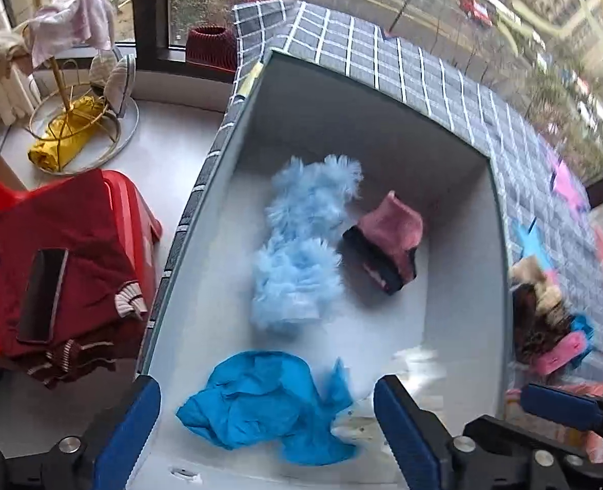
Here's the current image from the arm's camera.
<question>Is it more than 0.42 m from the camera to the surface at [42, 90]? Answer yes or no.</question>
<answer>yes</answer>
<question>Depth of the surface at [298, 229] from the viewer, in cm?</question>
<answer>That's 21.7 cm.</answer>
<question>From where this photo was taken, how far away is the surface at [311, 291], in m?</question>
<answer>Estimated at 0.195 m.</answer>
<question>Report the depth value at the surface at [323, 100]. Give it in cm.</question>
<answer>Around 23.3 cm.</answer>
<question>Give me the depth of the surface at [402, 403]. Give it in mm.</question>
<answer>About 86 mm from the camera.</answer>
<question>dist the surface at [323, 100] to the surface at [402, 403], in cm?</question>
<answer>Around 22.0 cm.</answer>
